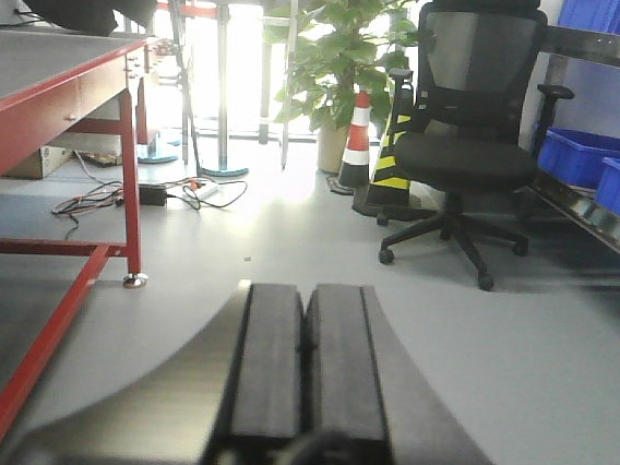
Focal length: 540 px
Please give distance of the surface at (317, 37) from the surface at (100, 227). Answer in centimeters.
Approximately 152.3 cm
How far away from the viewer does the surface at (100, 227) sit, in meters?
Approximately 2.189 m
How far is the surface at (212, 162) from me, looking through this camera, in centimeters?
Approximately 298.7 cm
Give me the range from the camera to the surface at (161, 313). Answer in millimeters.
Approximately 1668 mm
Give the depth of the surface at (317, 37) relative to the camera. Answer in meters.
Approximately 2.864 m
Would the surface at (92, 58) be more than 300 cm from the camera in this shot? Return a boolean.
False
